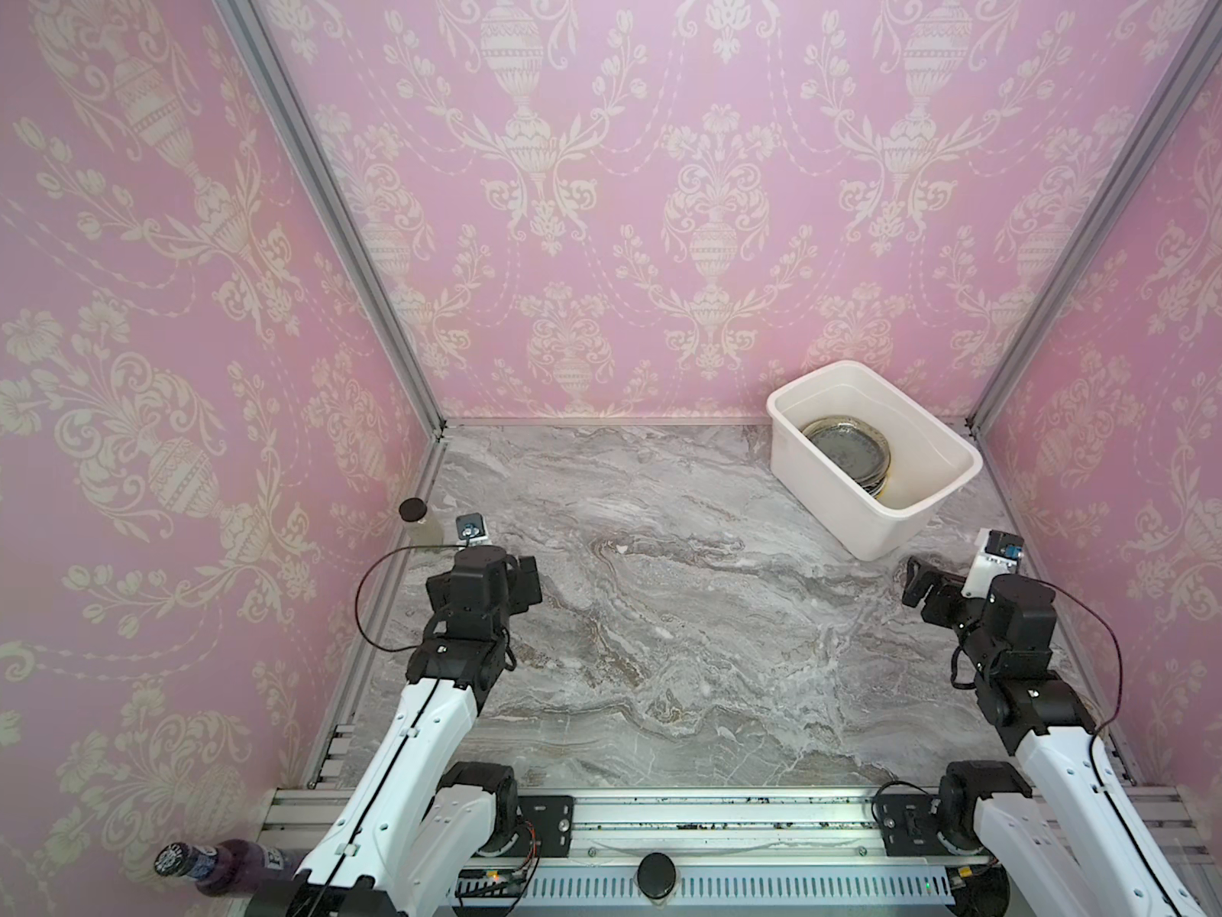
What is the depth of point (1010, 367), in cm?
112.9
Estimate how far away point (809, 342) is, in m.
1.119
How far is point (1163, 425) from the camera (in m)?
0.816
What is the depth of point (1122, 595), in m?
0.872
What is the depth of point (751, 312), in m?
1.060
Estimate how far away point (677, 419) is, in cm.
127.3
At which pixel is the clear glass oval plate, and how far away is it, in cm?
(864, 453), 111.5 cm
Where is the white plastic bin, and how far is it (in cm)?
(927, 456), 101.1 cm
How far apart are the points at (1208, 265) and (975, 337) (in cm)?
38.2
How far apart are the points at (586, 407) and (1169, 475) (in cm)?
101.8
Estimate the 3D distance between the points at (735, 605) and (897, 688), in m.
0.277
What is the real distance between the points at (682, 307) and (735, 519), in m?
0.409
